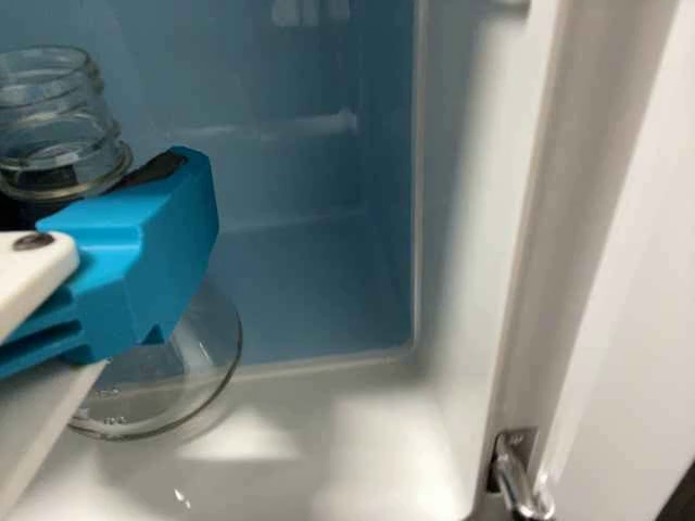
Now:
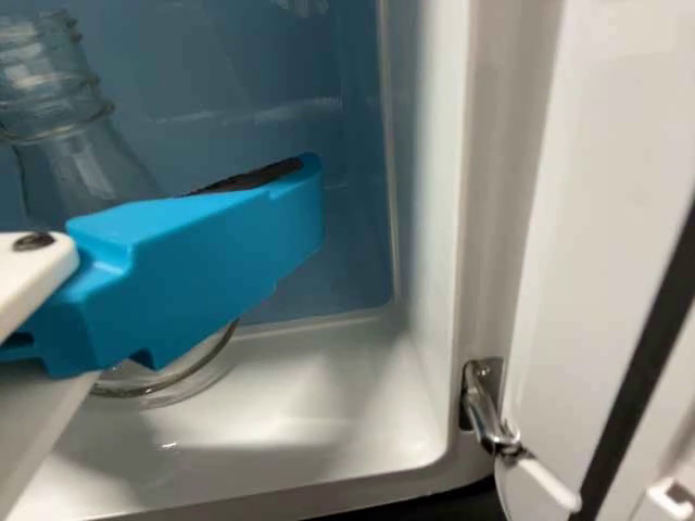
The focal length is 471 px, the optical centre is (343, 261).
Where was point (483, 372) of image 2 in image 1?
[516, 441]
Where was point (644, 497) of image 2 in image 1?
out of view
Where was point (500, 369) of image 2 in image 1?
[533, 441]
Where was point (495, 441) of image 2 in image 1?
[528, 515]
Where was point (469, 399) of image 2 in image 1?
[500, 467]
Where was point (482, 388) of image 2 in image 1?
[514, 457]
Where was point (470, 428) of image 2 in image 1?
[498, 491]
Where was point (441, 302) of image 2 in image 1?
[472, 363]
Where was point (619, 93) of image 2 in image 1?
out of view
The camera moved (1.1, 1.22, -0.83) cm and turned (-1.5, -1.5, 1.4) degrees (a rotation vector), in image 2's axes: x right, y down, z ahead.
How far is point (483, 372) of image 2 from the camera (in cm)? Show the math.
Match in image 1: (516, 441)
Lens distortion: small
Without the rotation = (516, 441) rotated by (1.5, 1.5, -1.4) degrees = (533, 424)
Disparity in y = 424 - 372 = 52 px
Pixels from centre = 424 - 261 = 163 px
Depth = (focal length * move down - pixels from centre * move ahead) / disparity = (471 * 1.22 - 163 * (-0.83)) / 52 = (574.62 - (-135.29)) / 52 = 709.91 / 52 = 13.7 cm
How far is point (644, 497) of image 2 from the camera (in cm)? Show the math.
Match in image 1: out of view, so can't triangulate
Estimated depth: about 10.1 cm
